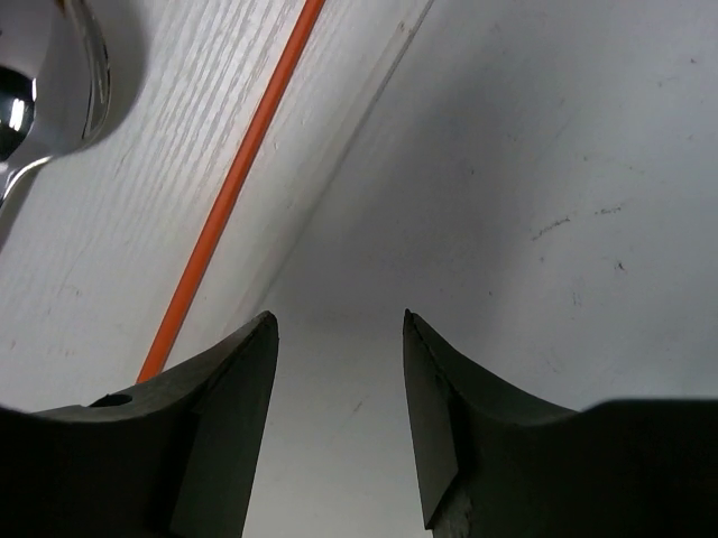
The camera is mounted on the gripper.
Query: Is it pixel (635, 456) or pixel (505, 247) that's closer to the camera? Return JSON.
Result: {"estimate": "pixel (635, 456)"}
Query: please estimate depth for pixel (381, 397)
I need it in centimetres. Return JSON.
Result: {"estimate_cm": 20.0}
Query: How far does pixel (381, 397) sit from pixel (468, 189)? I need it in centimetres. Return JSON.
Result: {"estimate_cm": 10.0}
